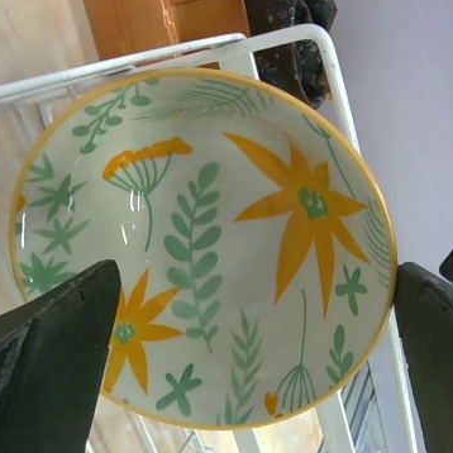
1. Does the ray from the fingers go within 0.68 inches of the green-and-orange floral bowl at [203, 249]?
nope
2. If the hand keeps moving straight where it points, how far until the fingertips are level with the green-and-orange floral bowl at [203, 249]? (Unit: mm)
Counting only the direction the gripper points, the green-and-orange floral bowl at [203, 249] is ahead of the jaw tips by 29 millimetres.
